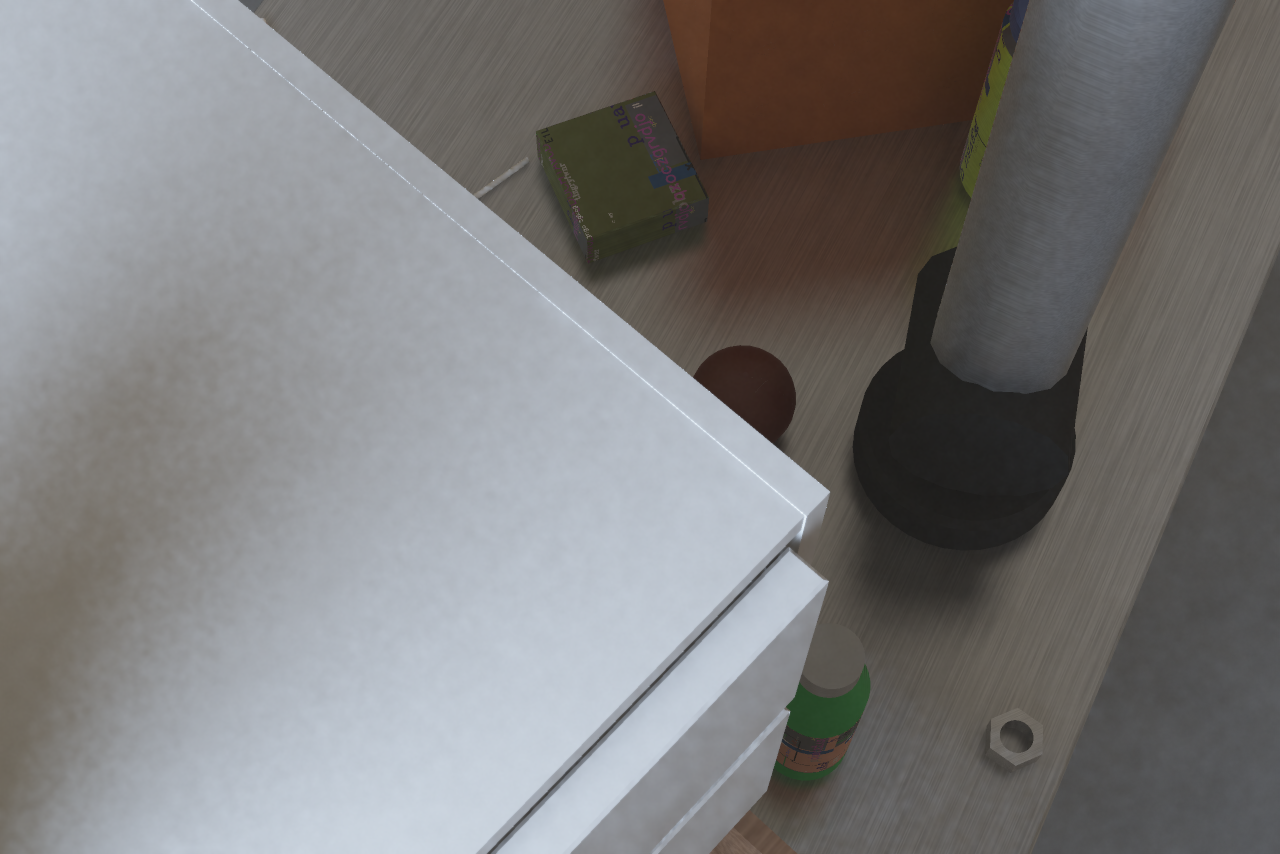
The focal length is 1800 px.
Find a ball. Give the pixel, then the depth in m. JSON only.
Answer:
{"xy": [751, 387], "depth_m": 0.921}

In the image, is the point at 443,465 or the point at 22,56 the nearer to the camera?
the point at 443,465

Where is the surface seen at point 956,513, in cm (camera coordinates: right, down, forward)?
(16.1, 4.4, 91.5)

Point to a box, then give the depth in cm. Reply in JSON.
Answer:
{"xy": [622, 176], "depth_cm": 101.0}

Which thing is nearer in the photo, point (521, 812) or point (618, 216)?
point (521, 812)

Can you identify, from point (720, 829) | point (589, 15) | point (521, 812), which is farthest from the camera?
point (589, 15)

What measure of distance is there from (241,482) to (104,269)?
6.6cm

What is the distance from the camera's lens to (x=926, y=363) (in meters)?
0.851

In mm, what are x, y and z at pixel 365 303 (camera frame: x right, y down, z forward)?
(-64, -29, 417)

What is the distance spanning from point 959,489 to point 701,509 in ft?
1.710

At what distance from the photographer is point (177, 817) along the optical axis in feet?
1.200

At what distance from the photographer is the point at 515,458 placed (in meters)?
0.401

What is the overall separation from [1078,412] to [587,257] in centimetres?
28.3

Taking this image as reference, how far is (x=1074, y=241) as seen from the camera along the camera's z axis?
2.322 feet

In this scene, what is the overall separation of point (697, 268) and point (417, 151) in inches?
23.13

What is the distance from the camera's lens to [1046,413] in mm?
830

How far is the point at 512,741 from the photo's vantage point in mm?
373

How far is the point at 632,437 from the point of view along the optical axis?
40.3 centimetres

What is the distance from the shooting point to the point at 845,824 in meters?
0.881
